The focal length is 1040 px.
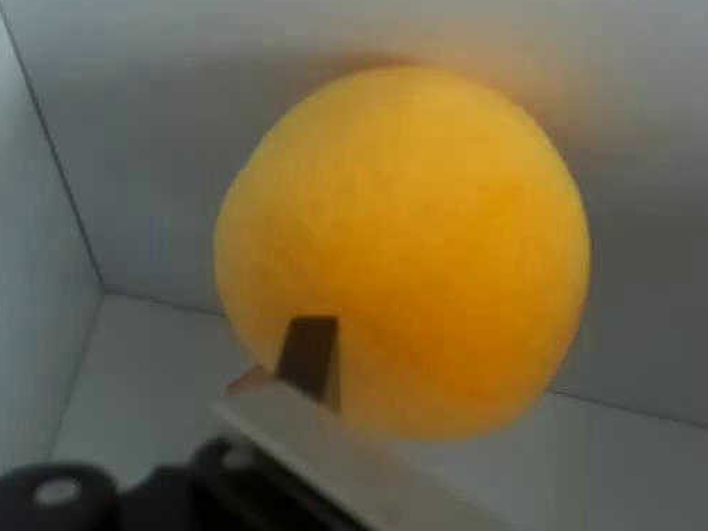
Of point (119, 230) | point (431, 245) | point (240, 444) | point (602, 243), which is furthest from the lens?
point (119, 230)

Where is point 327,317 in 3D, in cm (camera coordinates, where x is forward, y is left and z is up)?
(16.2, 0.4, -0.8)

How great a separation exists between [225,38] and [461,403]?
0.078 meters

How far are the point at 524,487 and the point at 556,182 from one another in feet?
0.661

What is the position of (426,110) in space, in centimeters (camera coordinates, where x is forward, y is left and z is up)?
(16.8, -1.2, 2.5)

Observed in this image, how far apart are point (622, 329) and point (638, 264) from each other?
0.158 feet

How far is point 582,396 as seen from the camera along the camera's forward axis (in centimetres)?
35.7

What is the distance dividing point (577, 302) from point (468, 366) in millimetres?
25

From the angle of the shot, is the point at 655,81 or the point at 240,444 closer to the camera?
the point at 240,444

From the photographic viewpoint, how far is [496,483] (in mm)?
350

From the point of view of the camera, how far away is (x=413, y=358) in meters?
0.163

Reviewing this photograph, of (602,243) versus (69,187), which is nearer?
(602,243)

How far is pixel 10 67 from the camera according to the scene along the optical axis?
21.3 centimetres

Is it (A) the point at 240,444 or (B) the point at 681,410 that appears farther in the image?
(B) the point at 681,410

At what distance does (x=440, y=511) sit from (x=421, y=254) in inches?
2.74

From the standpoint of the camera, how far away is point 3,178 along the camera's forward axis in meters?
0.228

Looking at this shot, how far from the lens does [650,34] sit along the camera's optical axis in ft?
0.523

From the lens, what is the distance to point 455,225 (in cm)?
16.0

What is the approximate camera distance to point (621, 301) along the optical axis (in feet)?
0.884

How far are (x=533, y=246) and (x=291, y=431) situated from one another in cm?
6.7

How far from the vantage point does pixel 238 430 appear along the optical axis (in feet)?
0.379

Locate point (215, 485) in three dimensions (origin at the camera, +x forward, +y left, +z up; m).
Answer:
(0.108, 0.014, -0.022)

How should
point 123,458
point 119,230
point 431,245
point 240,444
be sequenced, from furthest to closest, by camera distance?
point 123,458 > point 119,230 > point 431,245 > point 240,444
